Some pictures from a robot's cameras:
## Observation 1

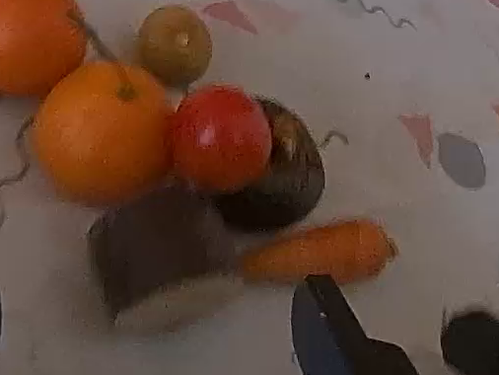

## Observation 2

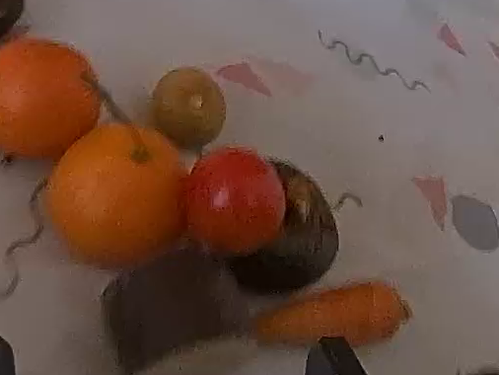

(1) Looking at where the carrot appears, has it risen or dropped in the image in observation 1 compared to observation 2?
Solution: risen
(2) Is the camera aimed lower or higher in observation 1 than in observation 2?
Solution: lower
